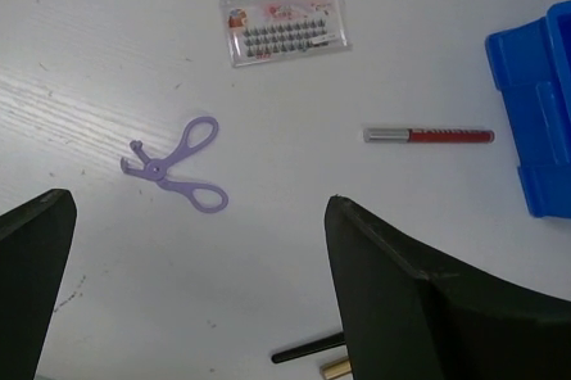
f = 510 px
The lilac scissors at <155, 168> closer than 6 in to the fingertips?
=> no
